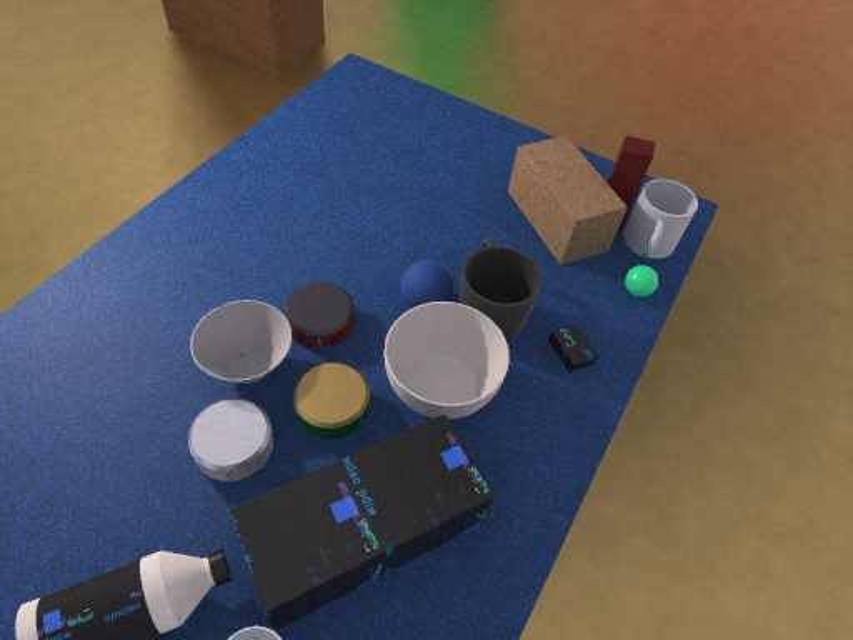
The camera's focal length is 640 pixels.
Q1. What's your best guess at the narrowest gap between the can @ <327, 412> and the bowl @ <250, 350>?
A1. 0.028 meters

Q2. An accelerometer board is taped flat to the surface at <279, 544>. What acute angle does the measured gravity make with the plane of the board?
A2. 90°

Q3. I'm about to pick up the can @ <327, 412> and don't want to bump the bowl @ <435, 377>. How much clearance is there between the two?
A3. 0.025 meters

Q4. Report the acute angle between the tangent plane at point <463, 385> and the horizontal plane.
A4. 0°

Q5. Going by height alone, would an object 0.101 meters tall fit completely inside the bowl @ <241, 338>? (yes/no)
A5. no

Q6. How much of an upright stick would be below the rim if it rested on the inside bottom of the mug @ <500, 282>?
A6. 0.082 meters

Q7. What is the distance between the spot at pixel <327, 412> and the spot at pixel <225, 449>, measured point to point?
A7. 0.111 meters

